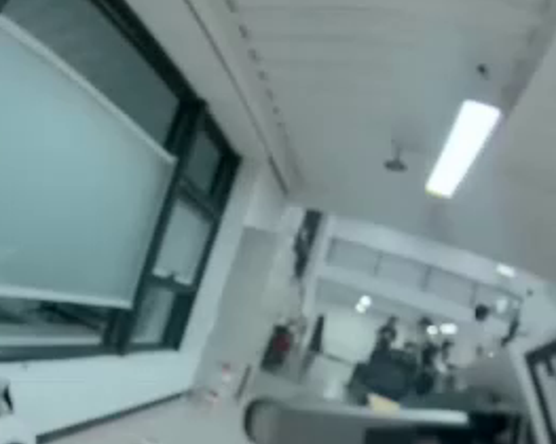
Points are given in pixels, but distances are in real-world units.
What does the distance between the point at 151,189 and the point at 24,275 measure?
1.23 metres

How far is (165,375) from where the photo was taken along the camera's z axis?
2.44m

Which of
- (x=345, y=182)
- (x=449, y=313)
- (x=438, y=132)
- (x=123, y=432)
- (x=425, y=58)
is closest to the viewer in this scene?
(x=123, y=432)

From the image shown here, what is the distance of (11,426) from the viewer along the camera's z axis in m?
0.72

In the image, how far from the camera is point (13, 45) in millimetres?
1205

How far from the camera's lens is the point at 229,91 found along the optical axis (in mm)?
2741

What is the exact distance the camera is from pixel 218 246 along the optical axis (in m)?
3.51

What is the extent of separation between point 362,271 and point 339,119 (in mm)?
6044

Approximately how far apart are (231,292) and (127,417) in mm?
1715

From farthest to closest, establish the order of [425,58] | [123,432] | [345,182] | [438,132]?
[345,182] > [438,132] > [425,58] > [123,432]

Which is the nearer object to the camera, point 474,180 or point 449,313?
point 474,180

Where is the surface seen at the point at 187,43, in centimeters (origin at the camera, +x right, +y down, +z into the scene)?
(-58.4, -132.5, 224.4)

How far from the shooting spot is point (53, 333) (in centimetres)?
180.5

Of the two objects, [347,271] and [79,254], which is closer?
[79,254]

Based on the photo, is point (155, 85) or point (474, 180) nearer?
point (155, 85)

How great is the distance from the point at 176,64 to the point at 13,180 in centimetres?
163.6

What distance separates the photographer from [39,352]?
1435 mm

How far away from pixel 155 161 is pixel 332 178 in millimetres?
2531

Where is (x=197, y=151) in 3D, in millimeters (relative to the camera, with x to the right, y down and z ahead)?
(-761, -720, 3160)

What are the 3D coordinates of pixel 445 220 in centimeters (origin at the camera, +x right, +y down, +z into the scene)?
(230.5, -9.8, 448.2)

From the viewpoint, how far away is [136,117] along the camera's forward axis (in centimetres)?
224.8

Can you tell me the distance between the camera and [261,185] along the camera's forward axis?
3.91 meters

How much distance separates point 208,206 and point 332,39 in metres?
1.88
